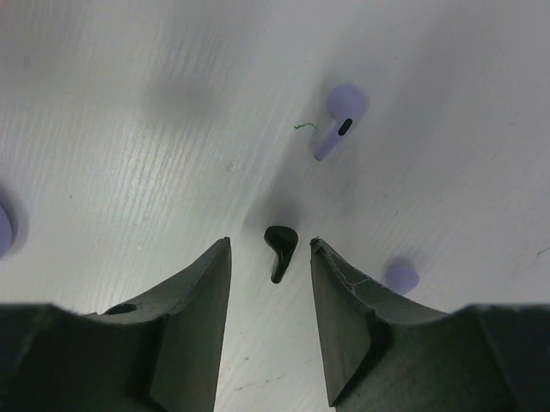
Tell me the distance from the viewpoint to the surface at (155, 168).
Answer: 157 mm
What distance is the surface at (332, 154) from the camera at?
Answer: 151 mm
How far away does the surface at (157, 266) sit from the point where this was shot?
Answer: 176 mm
